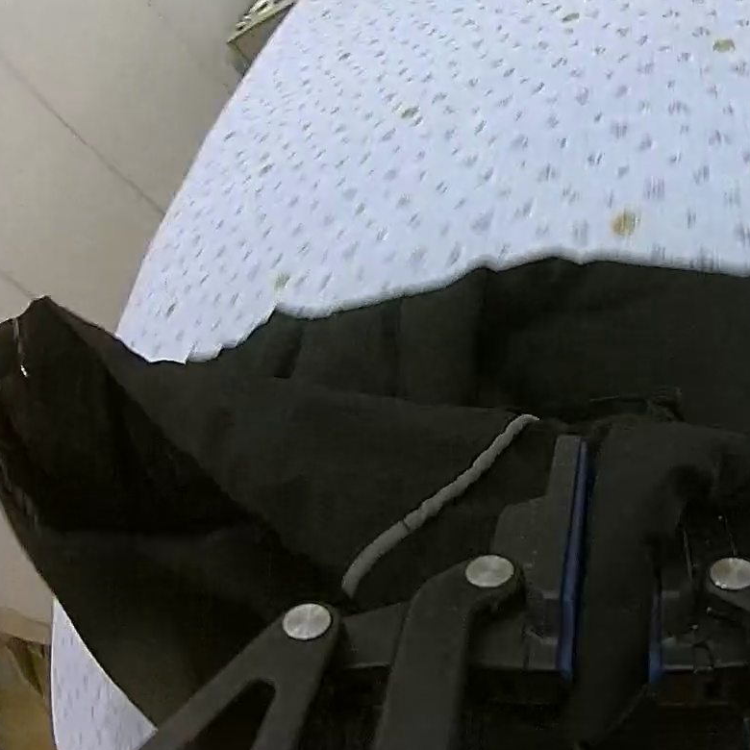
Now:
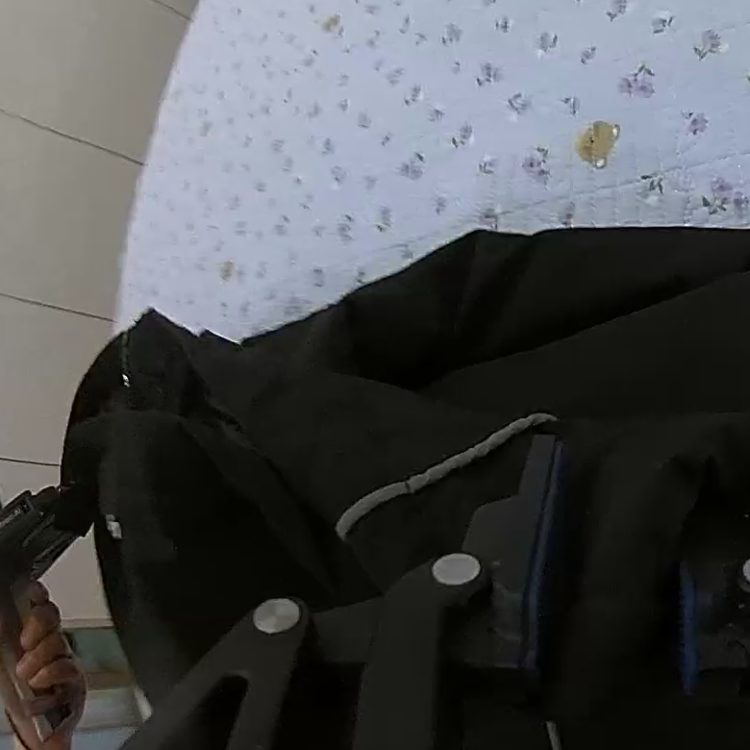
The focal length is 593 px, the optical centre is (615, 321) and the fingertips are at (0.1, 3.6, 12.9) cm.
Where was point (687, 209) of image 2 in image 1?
[680, 261]
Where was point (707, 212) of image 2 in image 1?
[692, 264]
